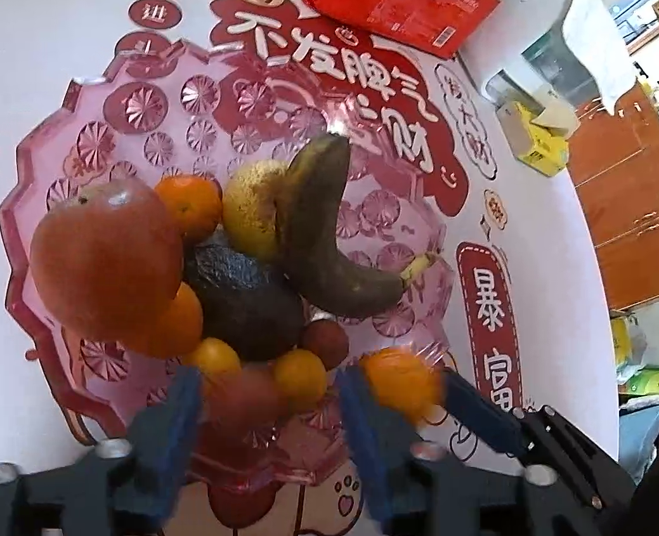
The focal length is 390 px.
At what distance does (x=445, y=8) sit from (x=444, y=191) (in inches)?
11.50

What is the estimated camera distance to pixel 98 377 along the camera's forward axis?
5.76 inches

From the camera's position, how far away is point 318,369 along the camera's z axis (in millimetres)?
206

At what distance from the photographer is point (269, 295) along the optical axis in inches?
8.07

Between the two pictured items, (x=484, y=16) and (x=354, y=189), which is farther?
(x=484, y=16)

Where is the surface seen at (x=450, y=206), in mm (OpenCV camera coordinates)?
(138, -69, 424)

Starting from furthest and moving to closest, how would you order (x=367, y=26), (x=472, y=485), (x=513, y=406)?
(x=367, y=26)
(x=513, y=406)
(x=472, y=485)

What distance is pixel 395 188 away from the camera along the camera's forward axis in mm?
290

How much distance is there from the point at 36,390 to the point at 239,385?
0.12m

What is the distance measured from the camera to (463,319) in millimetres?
374

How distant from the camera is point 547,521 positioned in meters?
0.06

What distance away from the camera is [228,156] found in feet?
0.89

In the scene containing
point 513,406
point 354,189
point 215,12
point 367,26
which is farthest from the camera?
point 367,26

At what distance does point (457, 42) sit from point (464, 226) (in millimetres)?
346

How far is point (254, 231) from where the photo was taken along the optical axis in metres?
0.22

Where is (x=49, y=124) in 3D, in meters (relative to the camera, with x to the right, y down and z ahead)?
(-0.143, -0.078, 0.156)

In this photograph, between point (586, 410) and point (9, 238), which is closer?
point (9, 238)

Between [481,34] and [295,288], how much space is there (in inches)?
23.95

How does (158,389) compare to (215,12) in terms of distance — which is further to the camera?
(215,12)

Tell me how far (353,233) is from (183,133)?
0.14 metres

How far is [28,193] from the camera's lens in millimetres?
144

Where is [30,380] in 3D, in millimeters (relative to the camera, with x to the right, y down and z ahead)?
(-167, 64, 167)

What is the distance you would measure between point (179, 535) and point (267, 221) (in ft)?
0.65
